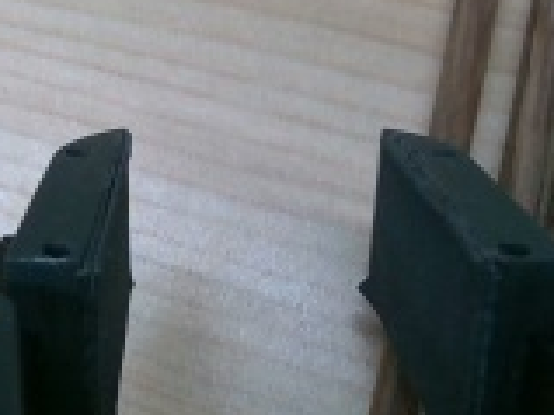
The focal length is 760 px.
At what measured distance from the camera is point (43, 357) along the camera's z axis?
0.239 feet

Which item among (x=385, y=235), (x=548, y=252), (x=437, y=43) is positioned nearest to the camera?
(x=548, y=252)

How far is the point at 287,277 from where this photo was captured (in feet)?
0.407

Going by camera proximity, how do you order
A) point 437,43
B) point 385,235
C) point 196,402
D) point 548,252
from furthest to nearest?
1. point 437,43
2. point 196,402
3. point 385,235
4. point 548,252

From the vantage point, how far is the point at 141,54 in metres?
0.140

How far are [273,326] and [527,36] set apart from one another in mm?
65

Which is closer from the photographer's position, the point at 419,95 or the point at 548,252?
the point at 548,252

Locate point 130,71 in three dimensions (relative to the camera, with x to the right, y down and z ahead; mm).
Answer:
(-28, -26, 139)

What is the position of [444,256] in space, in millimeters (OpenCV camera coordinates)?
(17, 5, 80)

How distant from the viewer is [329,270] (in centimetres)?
12.4

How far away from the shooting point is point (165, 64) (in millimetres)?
139

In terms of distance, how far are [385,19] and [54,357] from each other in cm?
9.3

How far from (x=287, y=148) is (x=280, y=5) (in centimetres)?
3.0

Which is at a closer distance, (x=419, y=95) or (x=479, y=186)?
(x=479, y=186)

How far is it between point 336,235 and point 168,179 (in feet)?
0.099

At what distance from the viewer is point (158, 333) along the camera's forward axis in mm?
121

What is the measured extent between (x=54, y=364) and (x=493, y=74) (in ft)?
0.308

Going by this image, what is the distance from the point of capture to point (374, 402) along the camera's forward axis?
113 millimetres

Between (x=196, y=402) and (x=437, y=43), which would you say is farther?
(x=437, y=43)

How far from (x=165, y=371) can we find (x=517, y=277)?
0.064 meters

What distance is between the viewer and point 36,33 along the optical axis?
0.142 m

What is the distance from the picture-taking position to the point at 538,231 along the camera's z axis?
7.7 cm

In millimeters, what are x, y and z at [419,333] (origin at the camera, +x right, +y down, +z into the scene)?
(15, 14, 88)
